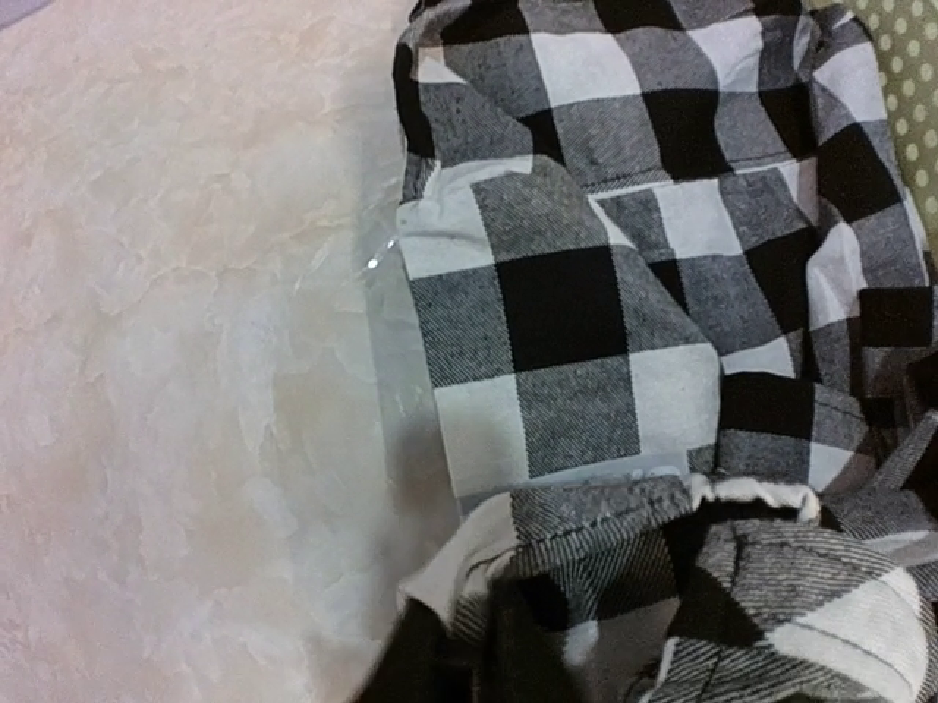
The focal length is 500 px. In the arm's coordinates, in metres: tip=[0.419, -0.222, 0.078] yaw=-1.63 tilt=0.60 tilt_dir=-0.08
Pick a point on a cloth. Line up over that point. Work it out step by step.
Cloth: at (663, 235)
Spot straight below the gripper: (464, 527)
Offset right in the image ≈ 0.075 m
Offset up in the image ≈ 0.106 m
Image right, in the arm's axes = (cos(yaw), sin(yaw)) = (cos(-1.63), sin(-1.63)) = (-0.059, -0.998)
Image up, in the arm's axes = (-sin(yaw), cos(yaw)) = (0.998, -0.059)
Move = offset right × image right + offset up × image up = 0.075 × (-0.059, -0.998) + 0.106 × (0.998, -0.059) = (0.101, -0.081) m
Target = tip + move = (0.419, -0.222) + (0.101, -0.081) = (0.520, -0.303) m
Length of the move = √(0.101² + (-0.081)²) = 0.129 m
Lined up before moving (within 0.02 m)? 0.129 ≥ 0.02, so no
